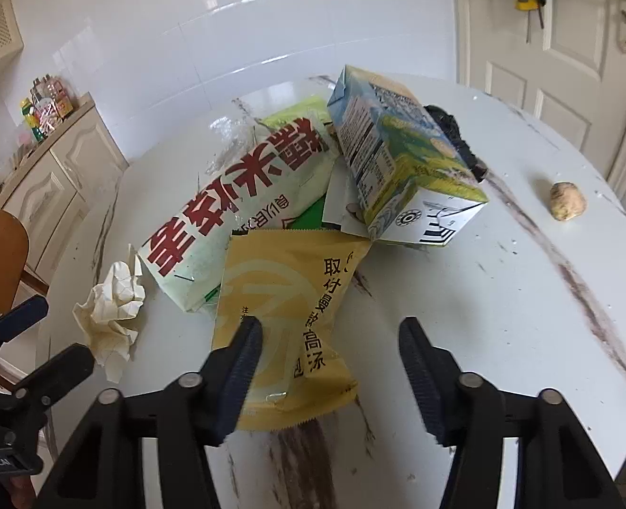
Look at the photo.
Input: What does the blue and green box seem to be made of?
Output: Cardboard or carton
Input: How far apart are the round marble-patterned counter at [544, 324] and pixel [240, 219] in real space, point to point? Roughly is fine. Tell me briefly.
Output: Around 16 centimeters.
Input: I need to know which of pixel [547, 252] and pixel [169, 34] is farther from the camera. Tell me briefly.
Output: Pixel [169, 34], I'd say.
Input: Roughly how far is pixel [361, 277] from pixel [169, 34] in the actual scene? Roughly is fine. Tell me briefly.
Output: Somewhere around 130 centimeters.
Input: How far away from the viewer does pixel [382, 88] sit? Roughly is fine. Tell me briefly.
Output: The depth is 14 centimeters.
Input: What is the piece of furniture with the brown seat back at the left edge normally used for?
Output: It is normally used for sitting on.
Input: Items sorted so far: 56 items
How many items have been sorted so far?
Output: So far, 56 items have been sorted.
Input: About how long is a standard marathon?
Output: A standard marathon is about 42.2 kilometres long.
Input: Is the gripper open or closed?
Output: It is open.
